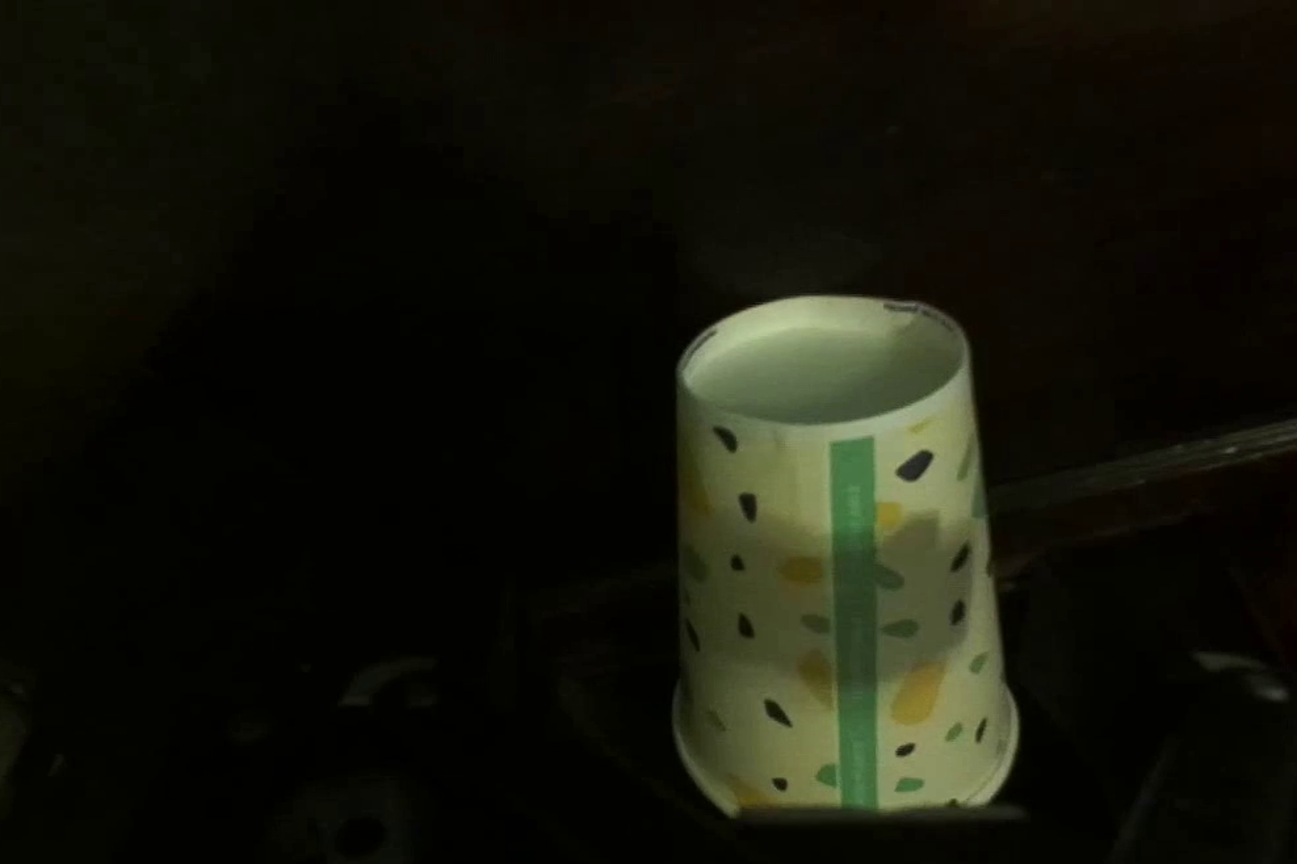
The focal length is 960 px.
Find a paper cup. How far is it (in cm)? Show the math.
Pixel: (843, 707)
Opposite edges: (680, 557), (990, 549)
Apparent span = sqrt((990 - 680)^2 + (557 - 549)^2) = 310 px
Actual span: about 6.9 cm
Distance = focal length * actual span / apparent span = 960 * 6.9 / 310 = 21.4 cm
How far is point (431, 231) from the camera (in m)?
0.221
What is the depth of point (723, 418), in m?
0.196
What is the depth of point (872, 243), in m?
0.218
